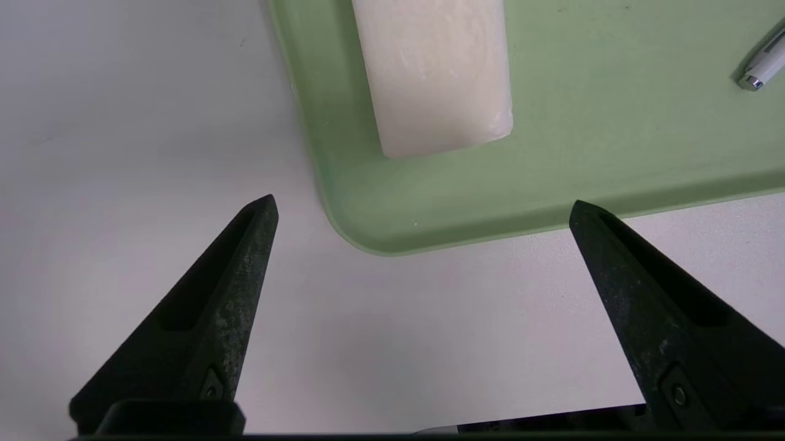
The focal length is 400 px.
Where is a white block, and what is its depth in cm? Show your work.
Pixel: (432, 73)
Opposite edges: (367, 80), (509, 67)
Apparent span = √((509 − 367)² + (80 − 67)²) = 143 px
Physical span ≈ 6.0 cm
Distance = focal length × physical span ÷ apparent span = 400 × 6.0 ÷ 143 = 16.8 cm
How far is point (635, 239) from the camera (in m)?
0.098
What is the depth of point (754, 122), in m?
0.190
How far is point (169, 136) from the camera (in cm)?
20.9
